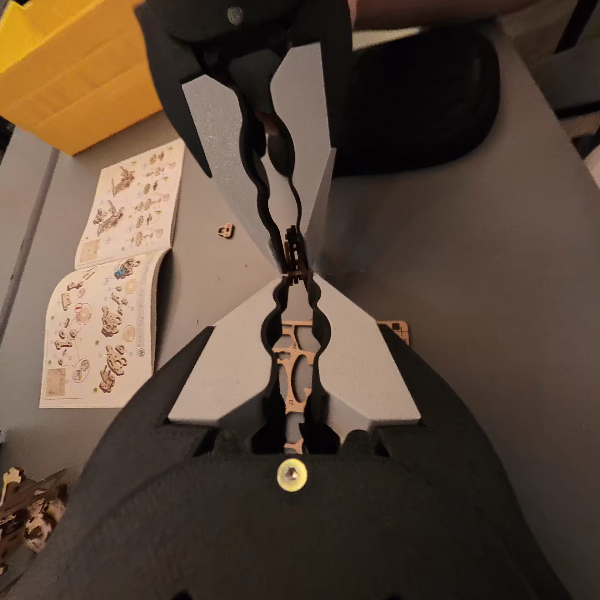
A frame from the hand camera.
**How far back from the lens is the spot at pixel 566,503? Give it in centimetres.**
Approx. 12.0 centimetres

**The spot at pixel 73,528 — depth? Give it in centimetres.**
Approx. 4.7 centimetres

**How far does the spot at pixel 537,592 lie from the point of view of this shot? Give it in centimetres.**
Approx. 4.0 centimetres

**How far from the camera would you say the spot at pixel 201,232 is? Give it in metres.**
Approx. 0.253 metres

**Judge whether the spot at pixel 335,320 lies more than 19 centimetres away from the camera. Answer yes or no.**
No

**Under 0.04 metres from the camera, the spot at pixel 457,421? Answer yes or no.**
No

